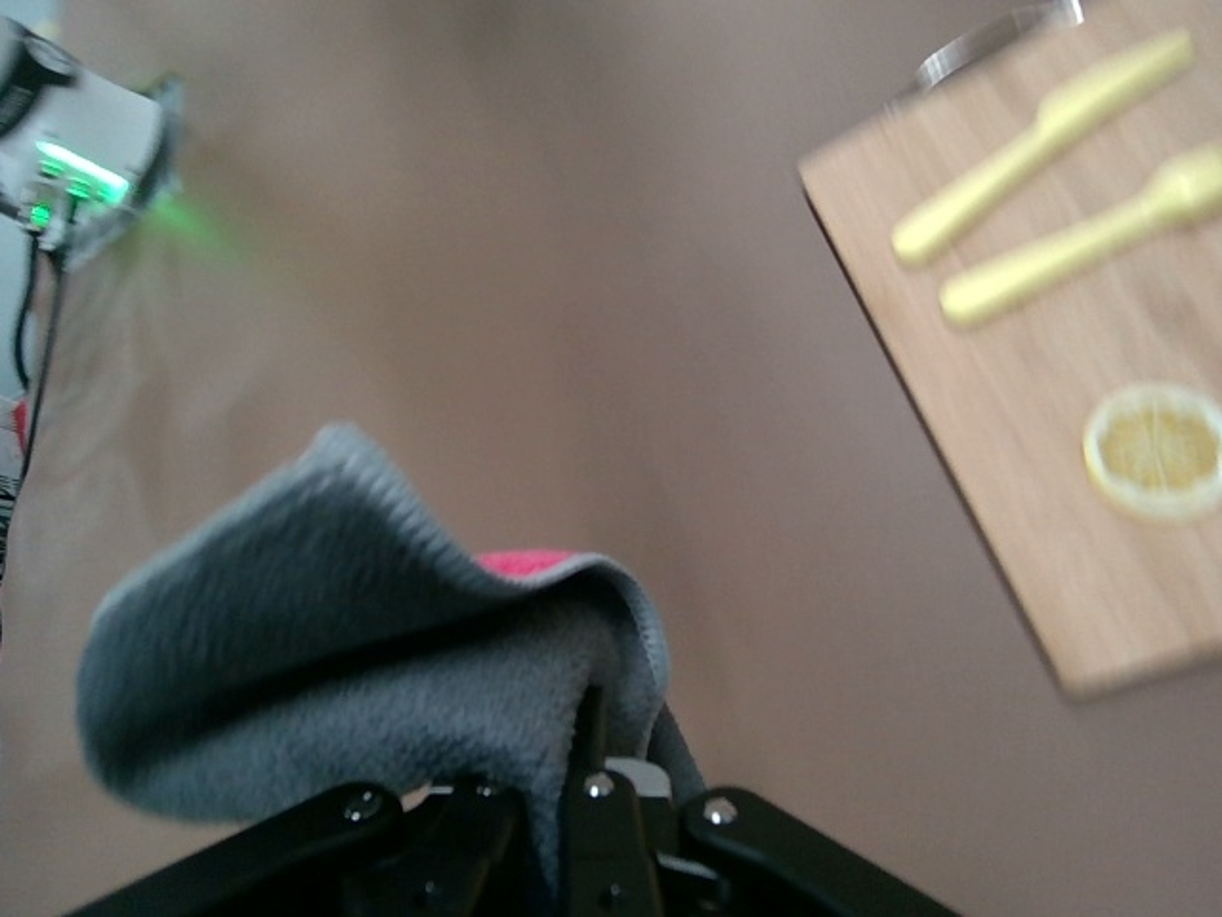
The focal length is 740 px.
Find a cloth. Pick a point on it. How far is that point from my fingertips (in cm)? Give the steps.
Where the fingertips would meet: at (566, 730), depth ~ 16.4 cm
Cloth: at (316, 644), depth ~ 12.0 cm
Ahead = object depth - fingertip depth = 12.0 - 16.4 = -4.4 cm
Right of the fingertips ~ -3.8 cm
Down from the fingertips ~ -3.0 cm
Distance = sqrt(ahead**2 + right**2 + down**2) = sqrt((-4.4)**2 + (-3.8)**2 + (-3.0)**2) = 6.5 cm
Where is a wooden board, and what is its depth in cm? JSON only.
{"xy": [1117, 593], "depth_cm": 33.4}
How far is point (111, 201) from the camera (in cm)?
85.4
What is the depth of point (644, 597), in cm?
15.1
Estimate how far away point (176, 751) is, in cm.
12.4
